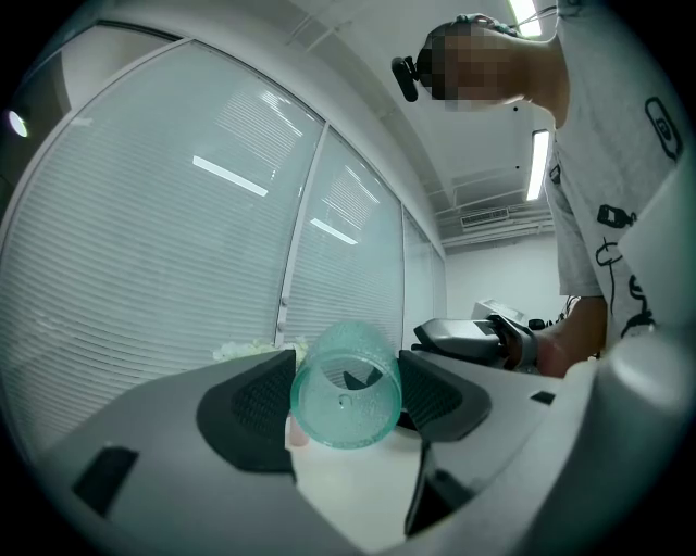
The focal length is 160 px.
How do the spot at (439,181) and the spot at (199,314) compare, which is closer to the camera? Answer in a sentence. Of the spot at (199,314) and the spot at (439,181), the one nearer the lens is the spot at (199,314).
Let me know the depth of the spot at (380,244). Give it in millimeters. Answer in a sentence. The z-distance from the camera to the spot at (380,244) is 1249 mm.
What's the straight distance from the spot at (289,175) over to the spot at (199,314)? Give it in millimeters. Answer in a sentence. The spot at (199,314) lies at a distance from the spot at (289,175) of about 705 mm.
